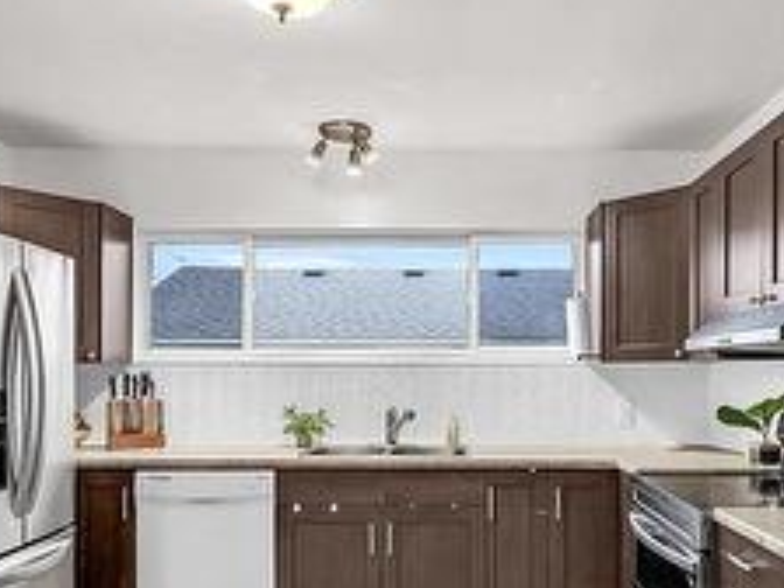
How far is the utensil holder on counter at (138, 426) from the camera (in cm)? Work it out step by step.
Edges: (105, 423), (165, 423)
Real size: about 29.2 cm
Size in the image = 165 - 105 = 60 px
Focal length: about 960 px
Depth = focal length * real size / size in the image = 960 * 29.2 / 60 = 467.2 cm
